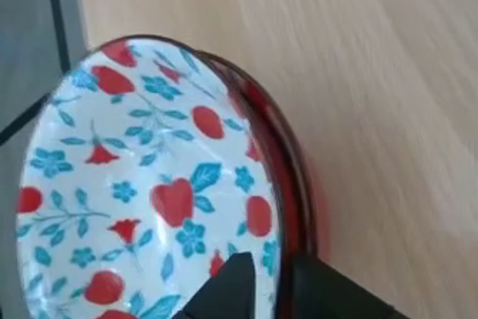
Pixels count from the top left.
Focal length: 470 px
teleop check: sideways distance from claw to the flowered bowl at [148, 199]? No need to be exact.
Left by 4 centimetres.
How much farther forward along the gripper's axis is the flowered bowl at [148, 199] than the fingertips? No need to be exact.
5 centimetres.
